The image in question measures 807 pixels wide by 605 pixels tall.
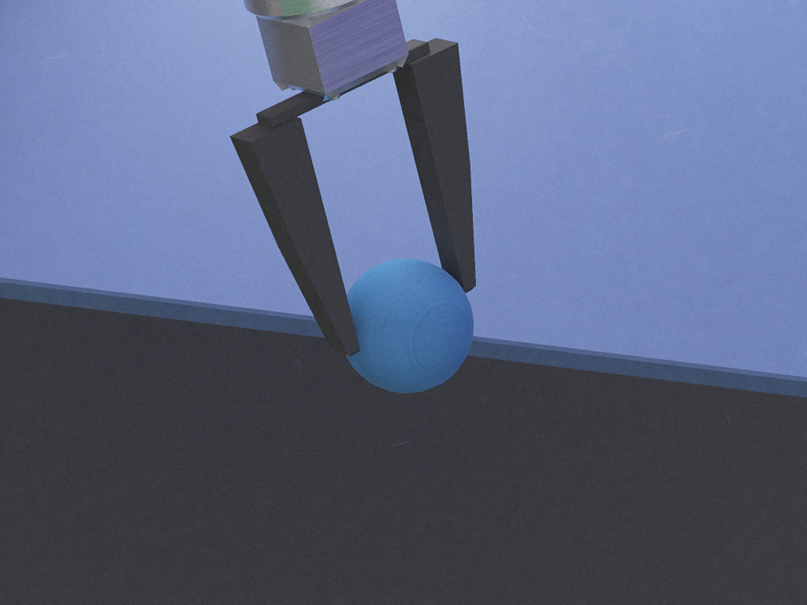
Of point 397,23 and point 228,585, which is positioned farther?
point 228,585

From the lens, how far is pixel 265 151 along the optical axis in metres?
1.140

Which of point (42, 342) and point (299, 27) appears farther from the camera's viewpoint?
point (42, 342)

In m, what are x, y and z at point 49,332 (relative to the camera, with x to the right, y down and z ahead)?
(-0.298, 0.025, 2.076)

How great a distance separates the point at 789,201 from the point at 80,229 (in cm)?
40.2

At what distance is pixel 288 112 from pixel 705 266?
33.9 cm

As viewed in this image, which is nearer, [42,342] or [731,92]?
[731,92]

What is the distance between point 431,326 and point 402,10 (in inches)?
12.28

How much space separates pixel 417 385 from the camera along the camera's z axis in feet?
3.965

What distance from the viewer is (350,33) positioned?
1139 mm

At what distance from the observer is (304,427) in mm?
2050

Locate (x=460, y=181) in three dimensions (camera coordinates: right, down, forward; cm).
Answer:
(2.8, -5.9, 121.4)

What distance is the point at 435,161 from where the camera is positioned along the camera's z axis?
120.2cm

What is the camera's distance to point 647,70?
143.4 centimetres

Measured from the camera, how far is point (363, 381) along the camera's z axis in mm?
2065

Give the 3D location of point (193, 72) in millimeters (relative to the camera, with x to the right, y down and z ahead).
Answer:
(-122, -133, 1429)

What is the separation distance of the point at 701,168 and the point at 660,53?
0.250 feet

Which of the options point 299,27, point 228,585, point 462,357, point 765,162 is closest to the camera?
point 299,27

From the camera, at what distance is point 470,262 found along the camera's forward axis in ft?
4.033

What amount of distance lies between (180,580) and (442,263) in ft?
2.718

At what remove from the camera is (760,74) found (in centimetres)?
143.5

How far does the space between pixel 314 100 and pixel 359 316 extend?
0.113 metres

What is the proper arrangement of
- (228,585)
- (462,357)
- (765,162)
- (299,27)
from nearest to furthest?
(299,27), (462,357), (765,162), (228,585)
